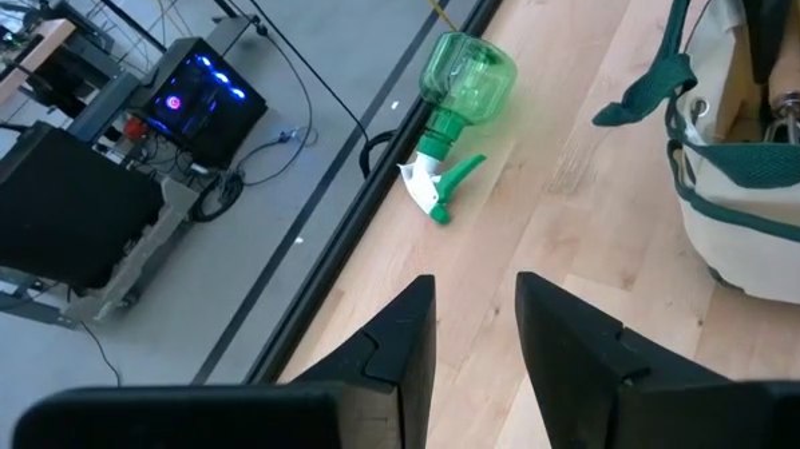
Question: Suppose a caption reads 'the green spray bottle seen at (468, 79) appears on the right side of the wooden handle'. Is the caption in error?
Answer: yes

Question: Which direction, right or left, is a sideways-moving arm going if it passes over the green spray bottle seen at (468, 79) before the wooden handle?
Answer: right

Question: Which half of the frame is the better place to drop a tool that must not touch the part of the bag seen at (765, 193), left or right?
Answer: left

Question: If the image were mirrored left to right before planning, on which side, right or left, would the bag seen at (765, 193) appear?
Answer: left

